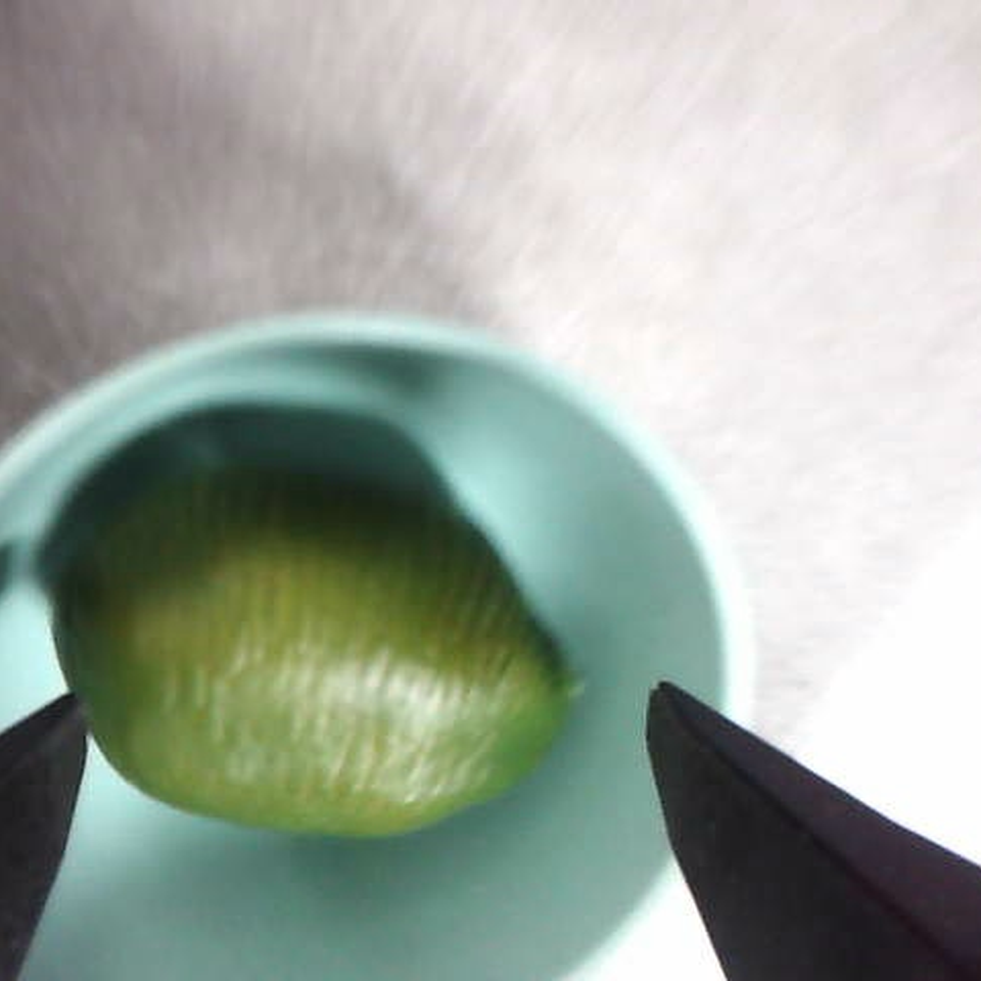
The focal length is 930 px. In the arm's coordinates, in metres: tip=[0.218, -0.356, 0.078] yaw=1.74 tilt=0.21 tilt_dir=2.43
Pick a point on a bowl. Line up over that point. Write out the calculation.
Bowl: at (530, 883)
Spot straight below the gripper: (362, 670)
Offset right in the picture: about 0.030 m
Offset up in the picture: about -0.046 m
Picture right, in the arm's axes = (cos(yaw), sin(yaw)) = (cos(1.74), sin(1.74)) = (-0.168, 0.986)
Picture up, in the arm's axes = (-sin(yaw), cos(yaw)) = (-0.986, -0.168)
Move = offset right * picture right + offset up * picture up = 0.030 * (-0.168, 0.986) + (-0.046) * (-0.986, -0.168) = (0.040, 0.037) m
New position = tip + move = (0.218, -0.356) + (0.040, 0.037) = (0.258, -0.319) m
Length of the move = sqrt(0.040^2 + 0.037^2) = 0.054 m
Lined up before moving (within 0.02 m)? 0.054 >= 0.02, so no
